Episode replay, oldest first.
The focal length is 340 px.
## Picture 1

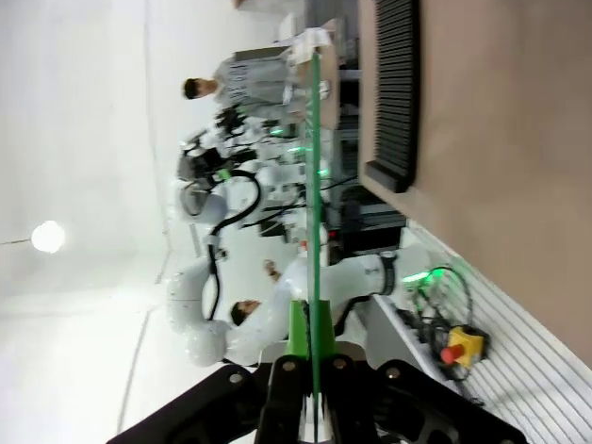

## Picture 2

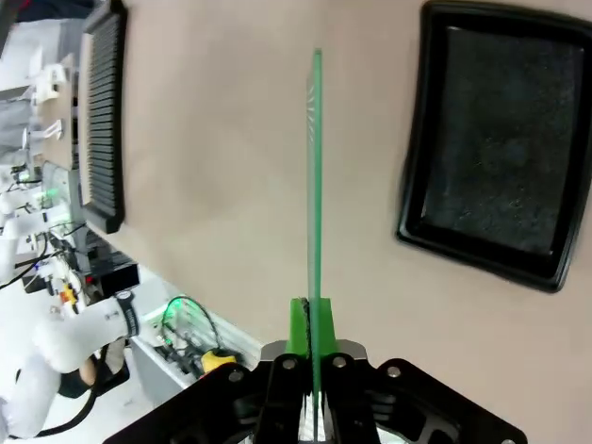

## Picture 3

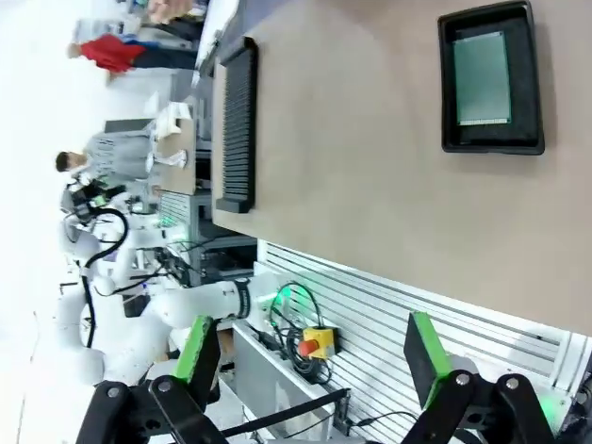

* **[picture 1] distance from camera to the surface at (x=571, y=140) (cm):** 28.9
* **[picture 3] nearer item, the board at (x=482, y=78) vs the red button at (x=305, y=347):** board
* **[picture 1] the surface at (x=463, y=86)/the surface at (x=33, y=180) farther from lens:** surface at (x=33, y=180)
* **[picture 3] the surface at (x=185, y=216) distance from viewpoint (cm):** 203.9
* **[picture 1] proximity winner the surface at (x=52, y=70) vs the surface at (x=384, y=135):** surface at (x=384, y=135)
